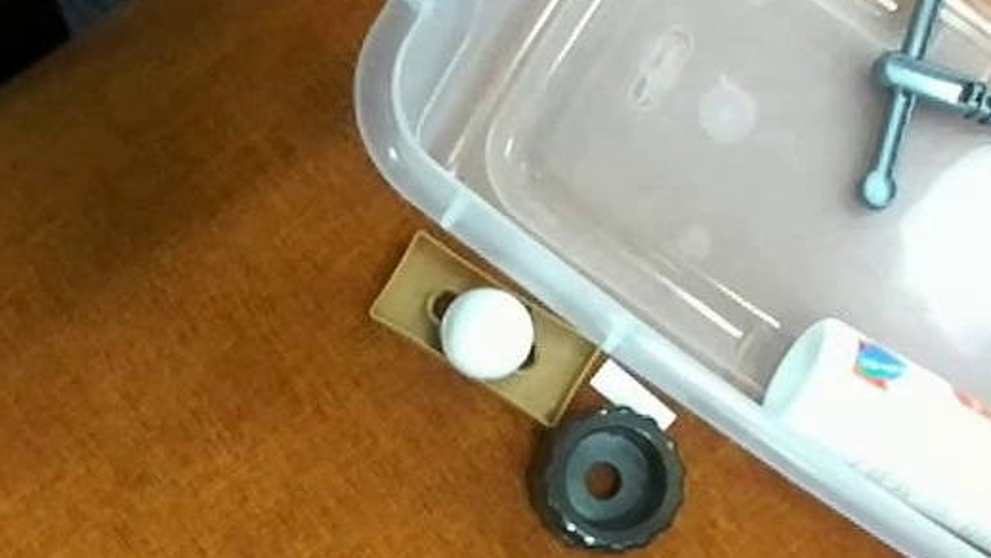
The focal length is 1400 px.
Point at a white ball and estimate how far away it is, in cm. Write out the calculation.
Position in the image: (487, 323)
Edges: (440, 335), (533, 335)
Span in pixels = 533 - 440 = 93 px
Real span ~ 3.6 cm
Depth = focal length * real span / span in pixels = 1400 * 3.6 / 93 = 54.2 cm
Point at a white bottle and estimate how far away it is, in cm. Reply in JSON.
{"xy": [877, 409], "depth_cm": 53.1}
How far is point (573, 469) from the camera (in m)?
0.55
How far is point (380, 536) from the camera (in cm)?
55.3
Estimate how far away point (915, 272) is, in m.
0.59
